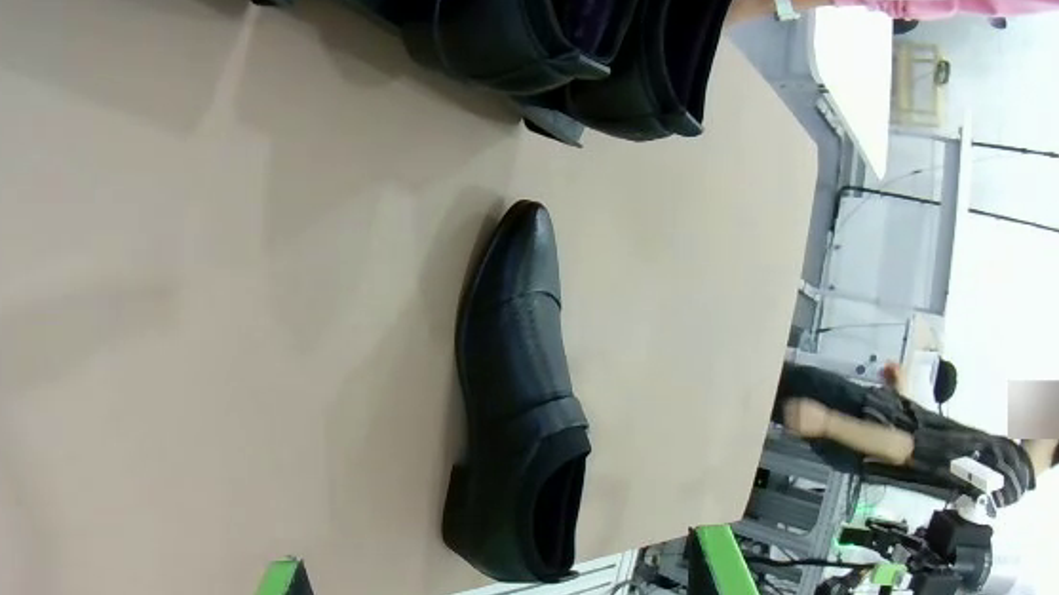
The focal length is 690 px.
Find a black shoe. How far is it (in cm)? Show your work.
Location: (516, 489)
Edge pixels: (510, 581), (536, 203)
Size in the image = √((536 − 510)² + (581 − 203)²) = 379 px
Physical size ≈ 26.8 cm
Depth = focal length × physical size ÷ size in the image = 690 × 26.8 ÷ 379 = 48.8 cm
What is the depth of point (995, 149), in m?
3.141
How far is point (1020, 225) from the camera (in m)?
3.007
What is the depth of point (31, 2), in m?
0.235
